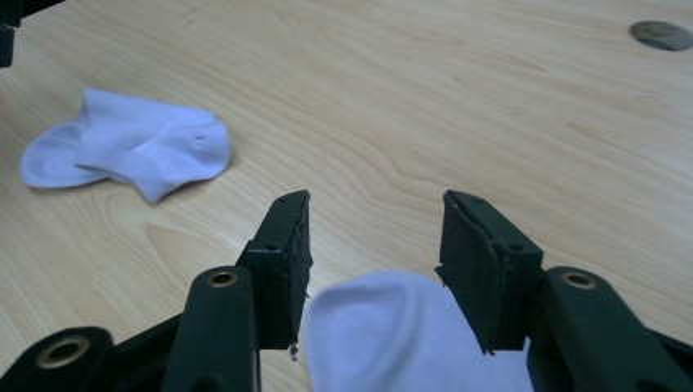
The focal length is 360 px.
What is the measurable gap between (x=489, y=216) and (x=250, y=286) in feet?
0.187

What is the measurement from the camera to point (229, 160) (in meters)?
0.238

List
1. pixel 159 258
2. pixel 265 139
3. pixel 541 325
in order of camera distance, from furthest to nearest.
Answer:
pixel 265 139, pixel 159 258, pixel 541 325

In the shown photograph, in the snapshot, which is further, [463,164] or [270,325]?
[463,164]

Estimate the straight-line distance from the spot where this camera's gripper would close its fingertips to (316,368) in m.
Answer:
0.083

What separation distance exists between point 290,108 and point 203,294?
0.716ft

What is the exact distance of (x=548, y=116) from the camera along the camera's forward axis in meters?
0.247

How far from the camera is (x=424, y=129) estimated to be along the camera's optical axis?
24.5 cm

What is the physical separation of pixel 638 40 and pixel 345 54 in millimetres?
247

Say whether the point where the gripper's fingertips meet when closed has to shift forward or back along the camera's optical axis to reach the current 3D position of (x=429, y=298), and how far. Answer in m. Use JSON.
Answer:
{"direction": "forward", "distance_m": 0.062}

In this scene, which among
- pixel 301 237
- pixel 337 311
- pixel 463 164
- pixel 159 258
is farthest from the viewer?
pixel 463 164

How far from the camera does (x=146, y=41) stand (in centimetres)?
33.5

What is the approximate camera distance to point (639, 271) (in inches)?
6.98

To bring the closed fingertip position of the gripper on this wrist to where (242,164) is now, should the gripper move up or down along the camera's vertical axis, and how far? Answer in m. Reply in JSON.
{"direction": "up", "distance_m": 0.030}

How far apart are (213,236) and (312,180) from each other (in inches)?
2.66

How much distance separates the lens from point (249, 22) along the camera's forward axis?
34.8 centimetres

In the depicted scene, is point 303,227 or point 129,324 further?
point 129,324

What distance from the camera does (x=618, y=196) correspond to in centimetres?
20.5

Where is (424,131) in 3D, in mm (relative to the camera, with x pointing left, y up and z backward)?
(-55, 45, -244)

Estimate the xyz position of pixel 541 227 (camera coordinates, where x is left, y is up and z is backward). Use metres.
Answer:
(-0.109, -0.017, -0.195)

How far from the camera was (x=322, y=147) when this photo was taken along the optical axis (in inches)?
9.46

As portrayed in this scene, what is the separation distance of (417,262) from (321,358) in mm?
68

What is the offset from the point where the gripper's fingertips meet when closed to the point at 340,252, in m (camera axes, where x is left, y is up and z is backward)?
(0.011, -0.022, -0.080)

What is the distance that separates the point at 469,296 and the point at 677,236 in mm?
181

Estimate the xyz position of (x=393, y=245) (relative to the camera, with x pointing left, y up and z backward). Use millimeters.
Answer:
(-26, -27, -193)

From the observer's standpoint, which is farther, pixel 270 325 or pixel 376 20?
pixel 376 20

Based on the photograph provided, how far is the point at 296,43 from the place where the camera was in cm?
32.0
